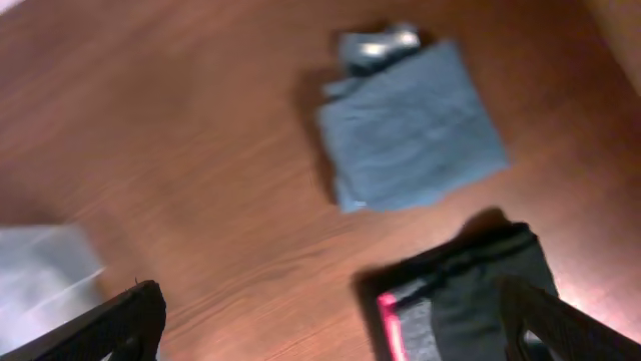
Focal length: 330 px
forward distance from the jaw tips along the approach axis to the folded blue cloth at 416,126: 23.7 cm
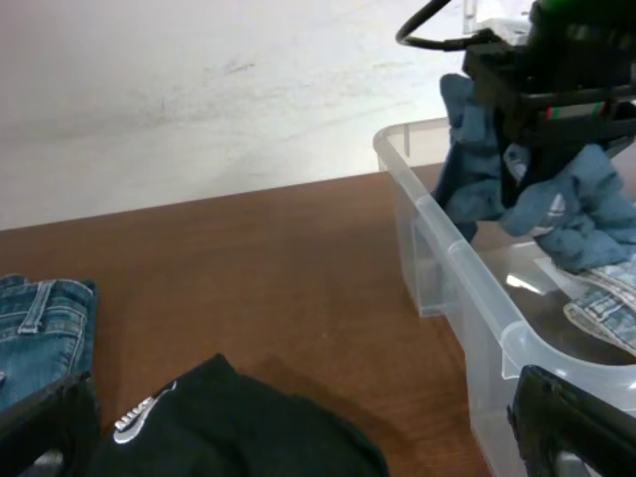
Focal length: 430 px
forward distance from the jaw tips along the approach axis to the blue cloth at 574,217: 17.0 cm
